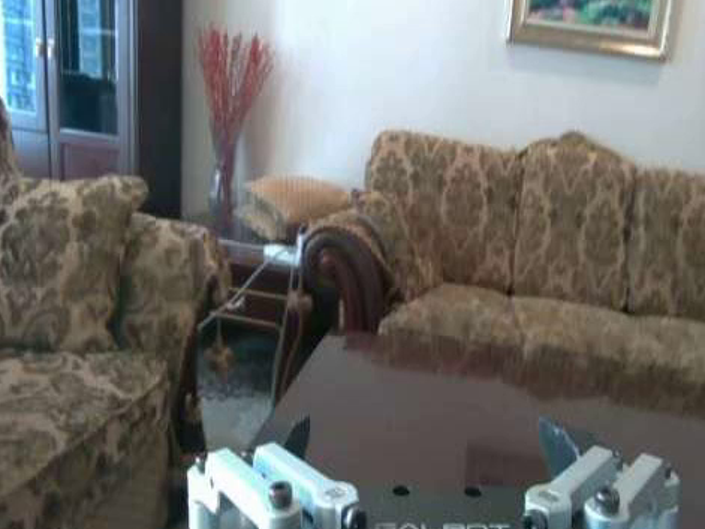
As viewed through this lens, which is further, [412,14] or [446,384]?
[412,14]

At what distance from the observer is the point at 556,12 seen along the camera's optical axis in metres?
2.470

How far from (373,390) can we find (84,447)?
60.8 cm

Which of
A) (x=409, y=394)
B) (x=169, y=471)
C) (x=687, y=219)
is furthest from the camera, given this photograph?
(x=687, y=219)

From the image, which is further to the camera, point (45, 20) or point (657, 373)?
point (45, 20)

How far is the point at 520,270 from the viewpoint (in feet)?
7.541

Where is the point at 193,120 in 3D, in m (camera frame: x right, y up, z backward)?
(-0.925, 0.639, -2.974)

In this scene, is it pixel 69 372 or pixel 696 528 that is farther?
pixel 69 372

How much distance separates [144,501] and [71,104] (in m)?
1.988

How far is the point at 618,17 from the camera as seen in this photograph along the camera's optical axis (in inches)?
94.67

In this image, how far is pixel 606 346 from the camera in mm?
1703

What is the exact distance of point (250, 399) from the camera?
88.93 inches

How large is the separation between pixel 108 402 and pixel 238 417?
1.040 meters

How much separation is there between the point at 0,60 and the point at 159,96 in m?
0.823

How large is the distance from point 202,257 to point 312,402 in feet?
1.987

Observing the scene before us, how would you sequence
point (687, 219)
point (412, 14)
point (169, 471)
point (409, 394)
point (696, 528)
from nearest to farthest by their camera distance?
1. point (696, 528)
2. point (409, 394)
3. point (169, 471)
4. point (687, 219)
5. point (412, 14)

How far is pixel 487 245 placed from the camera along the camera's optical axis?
7.645ft

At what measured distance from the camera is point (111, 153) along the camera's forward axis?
2.648 m

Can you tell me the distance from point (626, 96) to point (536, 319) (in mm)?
1208

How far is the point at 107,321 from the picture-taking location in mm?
1366

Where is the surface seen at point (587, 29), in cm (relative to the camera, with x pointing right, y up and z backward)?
(123.9, 93.2, -244.6)

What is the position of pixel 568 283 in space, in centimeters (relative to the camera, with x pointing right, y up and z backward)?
(103.7, -6.7, -224.5)

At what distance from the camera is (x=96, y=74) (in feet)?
8.704
